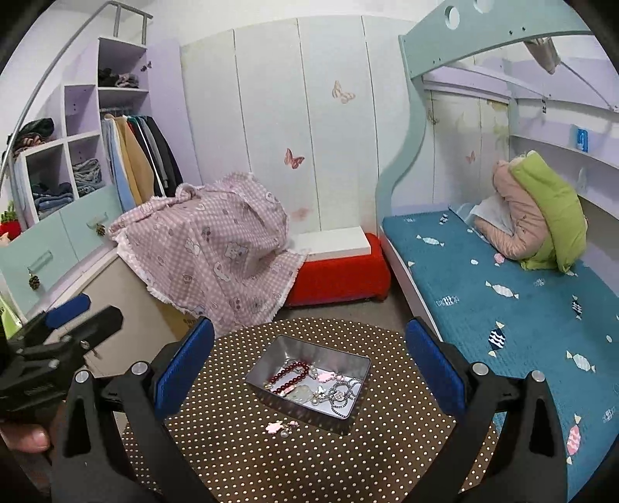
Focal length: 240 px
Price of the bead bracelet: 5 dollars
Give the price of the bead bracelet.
The bead bracelet costs 5 dollars.
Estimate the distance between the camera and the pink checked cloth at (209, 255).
roughly 32.6 inches
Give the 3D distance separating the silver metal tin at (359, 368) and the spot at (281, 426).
roughly 5.4 inches
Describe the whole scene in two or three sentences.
This is a bedroom with a bed on the right, and shelves and hanging clothes on the left. In front is a round surface with a polka-dot cover, where an open box of jewelry sits. Butterfly decorations are on the pale panelled wall at the back.
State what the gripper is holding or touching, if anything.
The gripper isn't holding anything; its jaws are open and empty.
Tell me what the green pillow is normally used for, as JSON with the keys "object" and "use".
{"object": "green pillow", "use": "supporting the head or body while resting"}
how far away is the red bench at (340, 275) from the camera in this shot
roughly 52.3 inches
